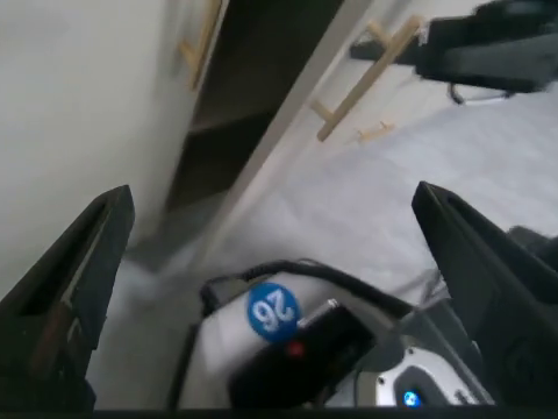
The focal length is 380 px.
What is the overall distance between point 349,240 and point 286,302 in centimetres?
51.1

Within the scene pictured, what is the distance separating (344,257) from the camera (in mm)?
1093

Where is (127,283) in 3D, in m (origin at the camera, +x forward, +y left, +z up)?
(0.784, 0.327, -0.159)

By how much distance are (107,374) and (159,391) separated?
0.108 m

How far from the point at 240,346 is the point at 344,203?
689 millimetres

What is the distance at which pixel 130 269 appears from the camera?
0.801 meters

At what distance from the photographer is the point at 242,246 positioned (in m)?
0.952

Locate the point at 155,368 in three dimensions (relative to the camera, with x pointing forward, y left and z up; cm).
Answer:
(73.9, 25.1, -32.2)

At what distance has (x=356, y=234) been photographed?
3.773ft

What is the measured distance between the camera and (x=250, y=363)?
0.588 meters

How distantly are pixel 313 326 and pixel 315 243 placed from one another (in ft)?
1.362

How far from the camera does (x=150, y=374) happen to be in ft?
2.399

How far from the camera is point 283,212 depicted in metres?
1.056

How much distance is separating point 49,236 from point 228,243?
46.8 cm

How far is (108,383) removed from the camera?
69.1 centimetres

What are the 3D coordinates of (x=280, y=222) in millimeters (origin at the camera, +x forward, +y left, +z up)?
(1039, -3, -37)

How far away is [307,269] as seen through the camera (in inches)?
27.51

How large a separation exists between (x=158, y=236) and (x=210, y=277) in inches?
6.10
